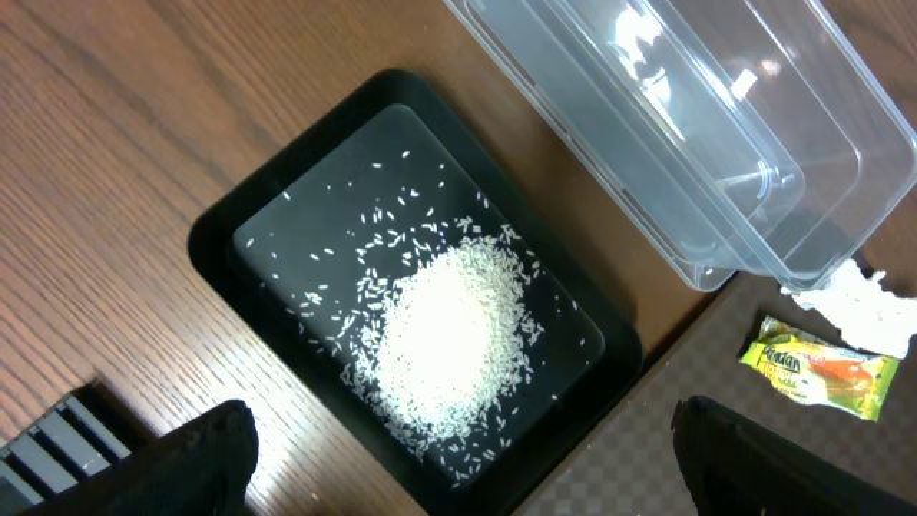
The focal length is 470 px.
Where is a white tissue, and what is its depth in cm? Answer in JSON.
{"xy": [874, 316], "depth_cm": 38.3}
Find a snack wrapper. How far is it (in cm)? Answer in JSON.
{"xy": [826, 374], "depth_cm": 37.9}
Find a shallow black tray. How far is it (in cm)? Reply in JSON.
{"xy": [291, 209], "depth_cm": 32.6}
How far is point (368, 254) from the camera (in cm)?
33.3
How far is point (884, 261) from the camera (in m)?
0.404
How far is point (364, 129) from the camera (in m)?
0.334
